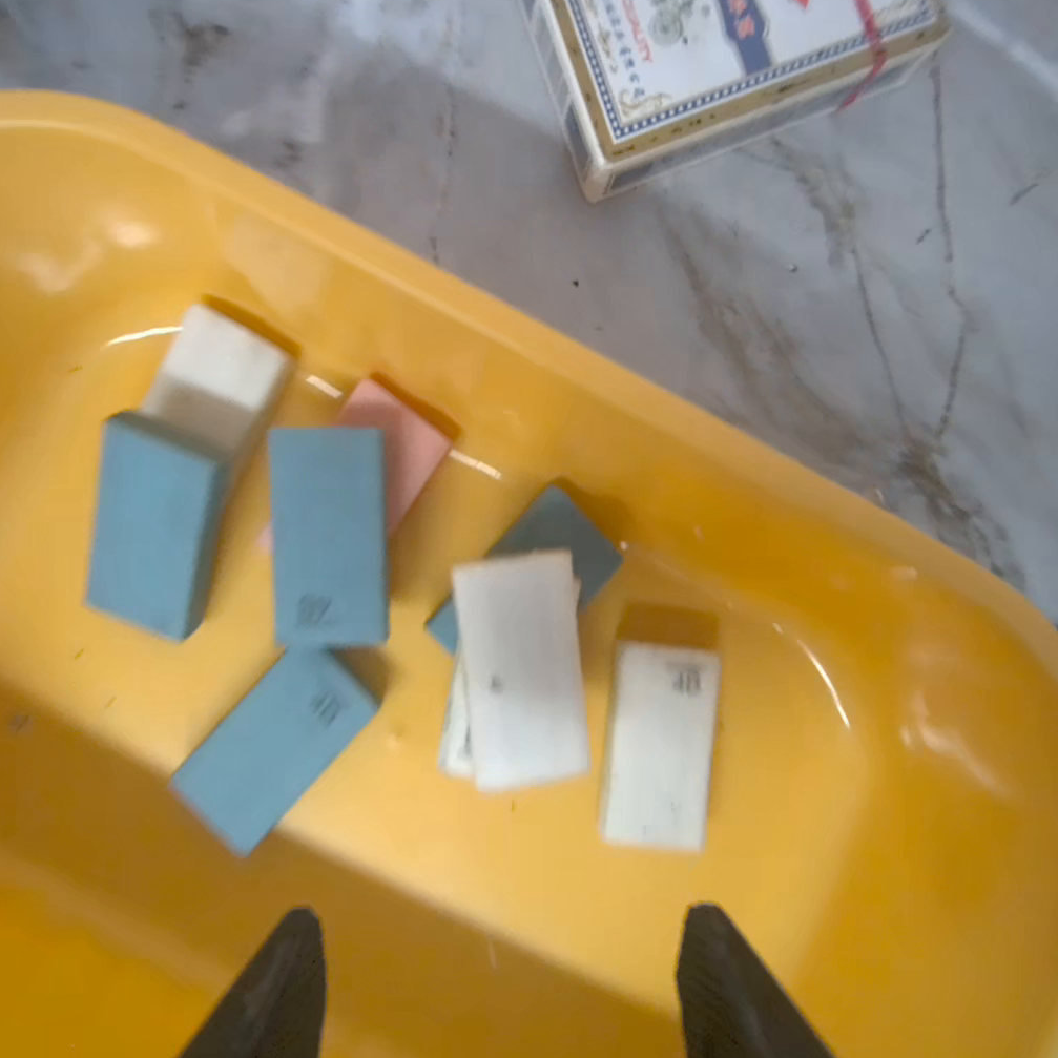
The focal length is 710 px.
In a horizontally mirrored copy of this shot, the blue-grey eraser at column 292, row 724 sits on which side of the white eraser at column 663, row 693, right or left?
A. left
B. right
B.
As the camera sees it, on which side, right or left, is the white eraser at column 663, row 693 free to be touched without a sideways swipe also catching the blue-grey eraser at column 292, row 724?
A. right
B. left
A.
